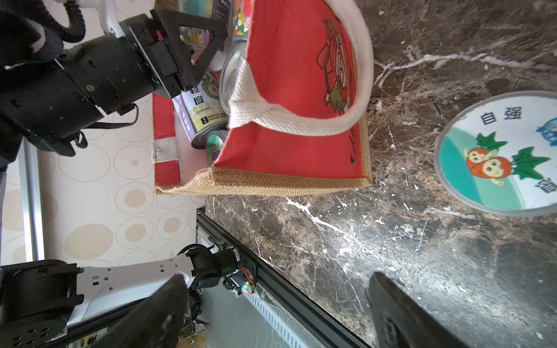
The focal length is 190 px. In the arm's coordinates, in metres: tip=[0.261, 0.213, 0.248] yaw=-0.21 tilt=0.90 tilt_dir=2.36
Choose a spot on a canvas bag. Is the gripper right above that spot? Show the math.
Canvas bag: pixel (296, 149)
Going straight down, the gripper lands at: (410, 211)
Error right in the picture ≈ -0.050 m
Error up in the picture ≈ 0.069 m
Picture right, in the arm's axes = (cos(yaw), sin(yaw)) = (cos(-0.21), sin(-0.21)) = (0.978, -0.208)
Picture up, in the arm's axes = (-sin(yaw), cos(yaw)) = (0.208, 0.978)
Move = error right × picture right + error up × picture up = -0.050 × (0.978, -0.208) + 0.069 × (0.208, 0.978) = (-0.035, 0.078) m
New position = tip + move = (0.261, 0.213) + (-0.035, 0.078) = (0.226, 0.291) m
Distance to move = √((-0.035)² + 0.078²) = 0.085 m
Lined up (within 0.02 m)? 0.085 ≥ 0.02, so no
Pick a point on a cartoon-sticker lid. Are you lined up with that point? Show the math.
Cartoon-sticker lid: pixel (496, 149)
Going straight down, the gripper lands at: (410, 211)
Error right in the picture ≈ 0.073 m
Error up in the picture ≈ 0.067 m
Picture right, in the arm's axes = (cos(yaw), sin(yaw)) = (cos(-0.21), sin(-0.21)) = (0.978, -0.208)
Picture up, in the arm's axes = (-sin(yaw), cos(yaw)) = (0.208, 0.978)
Move = error right × picture right + error up × picture up = 0.073 × (0.978, -0.208) + 0.067 × (0.208, 0.978) = (0.085, 0.050) m
New position = tip + move = (0.261, 0.213) + (0.085, 0.050) = (0.346, 0.263) m
Distance to move = √(0.085² + 0.050²) = 0.099 m
Lined up (within 0.02 m)? 0.099 ≥ 0.02, so no
